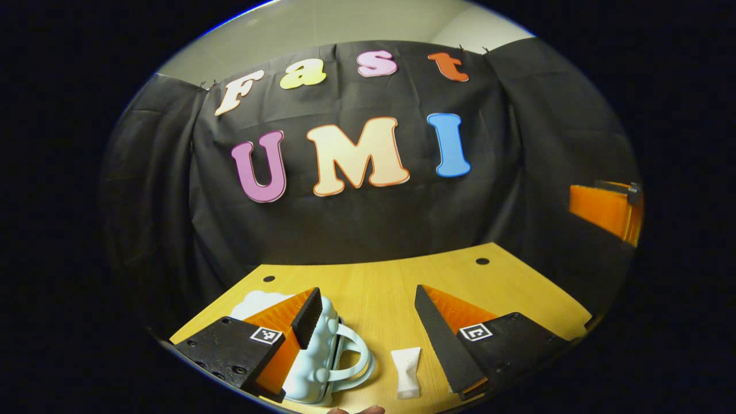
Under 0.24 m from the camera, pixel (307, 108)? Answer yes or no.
no

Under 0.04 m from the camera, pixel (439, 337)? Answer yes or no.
no

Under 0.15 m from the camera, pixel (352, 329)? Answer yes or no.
no

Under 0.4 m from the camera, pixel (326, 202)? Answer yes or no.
no

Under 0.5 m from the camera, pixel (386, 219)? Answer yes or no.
no

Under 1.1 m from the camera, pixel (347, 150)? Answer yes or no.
yes

